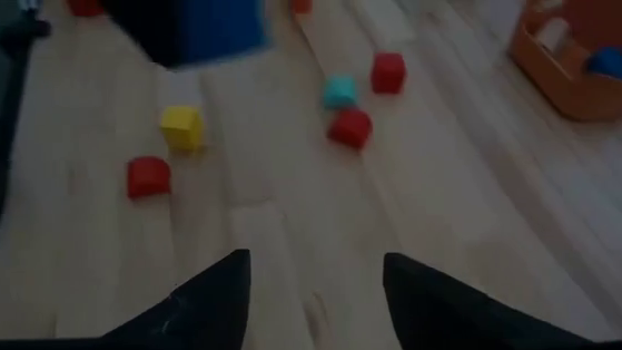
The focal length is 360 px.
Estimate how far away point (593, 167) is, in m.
0.343
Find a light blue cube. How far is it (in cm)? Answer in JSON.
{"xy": [339, 89], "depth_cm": 37.6}
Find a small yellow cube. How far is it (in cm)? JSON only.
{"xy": [181, 125], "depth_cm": 33.6}
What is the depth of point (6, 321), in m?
0.274
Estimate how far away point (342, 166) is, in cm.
34.7
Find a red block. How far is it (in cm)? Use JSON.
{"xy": [148, 176], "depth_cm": 31.9}
